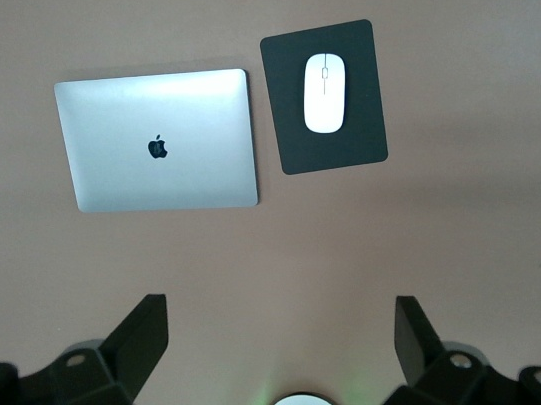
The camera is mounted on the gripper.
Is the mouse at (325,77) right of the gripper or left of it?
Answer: Right, judging by the image.
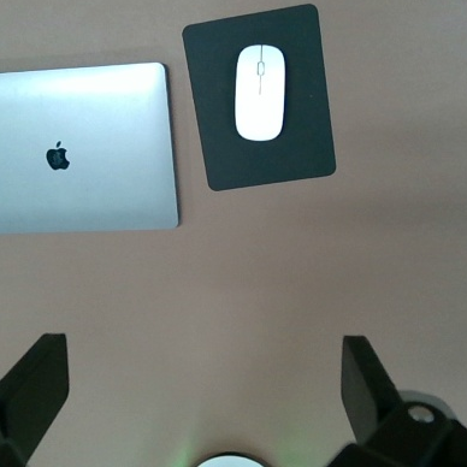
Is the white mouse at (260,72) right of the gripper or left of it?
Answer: Right, judging by the image.
